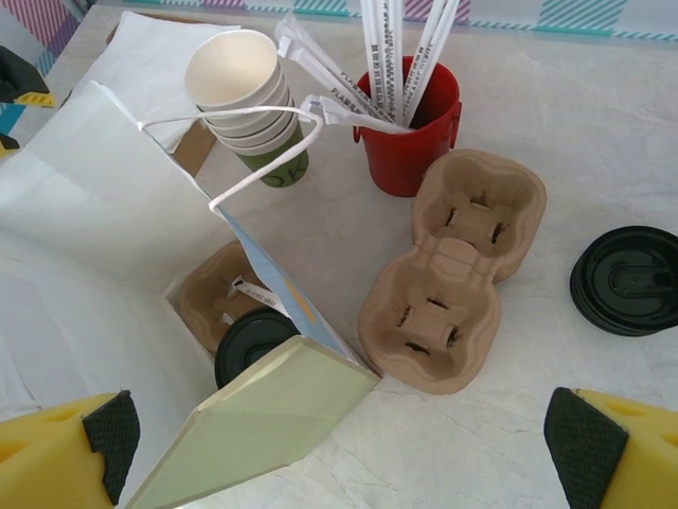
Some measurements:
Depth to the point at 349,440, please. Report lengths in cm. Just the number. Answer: 39.7
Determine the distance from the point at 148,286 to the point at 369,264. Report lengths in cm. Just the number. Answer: 22.7
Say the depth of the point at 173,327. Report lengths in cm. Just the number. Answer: 39.7
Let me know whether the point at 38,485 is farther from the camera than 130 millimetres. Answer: no
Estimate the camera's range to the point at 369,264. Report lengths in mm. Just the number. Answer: 457
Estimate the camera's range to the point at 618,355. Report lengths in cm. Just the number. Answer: 37.8
